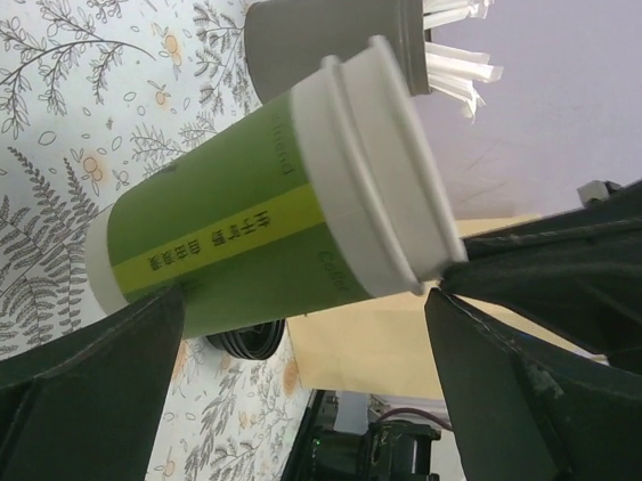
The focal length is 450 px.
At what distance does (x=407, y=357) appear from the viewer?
45.0 centimetres

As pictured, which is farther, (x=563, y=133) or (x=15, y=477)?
(x=563, y=133)

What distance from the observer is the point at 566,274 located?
0.12 m

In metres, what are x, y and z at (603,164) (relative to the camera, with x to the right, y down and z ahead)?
(0.345, -0.093, 0.551)

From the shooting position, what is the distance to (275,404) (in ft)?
1.45

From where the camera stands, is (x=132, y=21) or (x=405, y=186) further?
(x=132, y=21)

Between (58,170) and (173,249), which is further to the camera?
(58,170)

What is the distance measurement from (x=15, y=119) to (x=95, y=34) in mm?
73

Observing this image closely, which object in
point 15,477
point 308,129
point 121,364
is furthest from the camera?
point 308,129

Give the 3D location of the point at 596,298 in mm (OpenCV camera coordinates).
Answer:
(86, 18, 141)

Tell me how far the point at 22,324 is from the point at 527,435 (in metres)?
0.20

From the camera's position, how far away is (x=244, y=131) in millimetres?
138

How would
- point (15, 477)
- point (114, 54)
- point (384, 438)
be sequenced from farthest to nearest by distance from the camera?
point (384, 438) > point (114, 54) > point (15, 477)

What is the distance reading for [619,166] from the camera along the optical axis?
0.55 m

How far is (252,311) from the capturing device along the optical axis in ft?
0.49

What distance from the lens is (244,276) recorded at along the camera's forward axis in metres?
0.14

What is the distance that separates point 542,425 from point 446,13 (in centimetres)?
44.1

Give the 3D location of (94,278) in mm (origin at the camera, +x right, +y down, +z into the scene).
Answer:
(-81, 14, 156)

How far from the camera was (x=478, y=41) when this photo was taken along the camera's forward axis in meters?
0.52

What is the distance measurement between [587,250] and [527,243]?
0.01 meters

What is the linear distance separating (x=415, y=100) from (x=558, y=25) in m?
0.17

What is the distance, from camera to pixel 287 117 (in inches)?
5.03

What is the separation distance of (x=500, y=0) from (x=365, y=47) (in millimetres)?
230
